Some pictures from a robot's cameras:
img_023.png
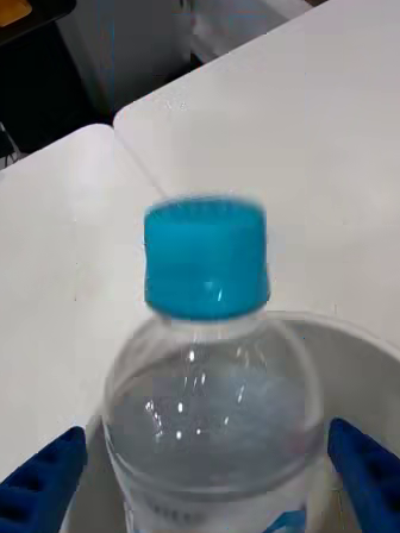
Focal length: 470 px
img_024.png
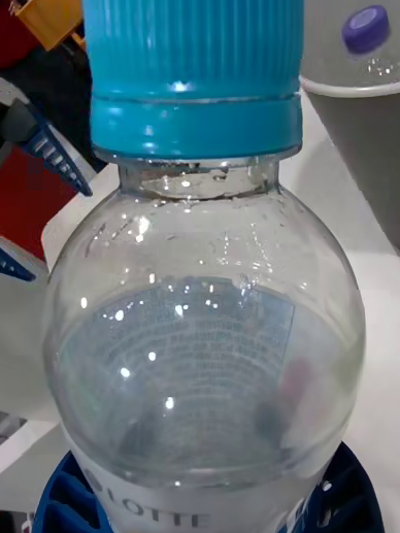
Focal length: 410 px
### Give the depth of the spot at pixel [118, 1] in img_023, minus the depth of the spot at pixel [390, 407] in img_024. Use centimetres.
77.8 cm

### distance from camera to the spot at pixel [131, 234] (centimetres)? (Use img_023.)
60.4 cm

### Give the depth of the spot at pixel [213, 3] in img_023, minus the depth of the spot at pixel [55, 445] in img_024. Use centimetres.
63.2 cm

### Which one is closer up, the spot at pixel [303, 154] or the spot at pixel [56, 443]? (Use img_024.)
The spot at pixel [303, 154]

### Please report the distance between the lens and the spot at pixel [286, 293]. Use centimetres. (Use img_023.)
52.7 cm

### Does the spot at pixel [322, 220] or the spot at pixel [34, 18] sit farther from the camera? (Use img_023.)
The spot at pixel [34, 18]

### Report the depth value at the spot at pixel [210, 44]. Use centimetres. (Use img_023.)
197.8 cm

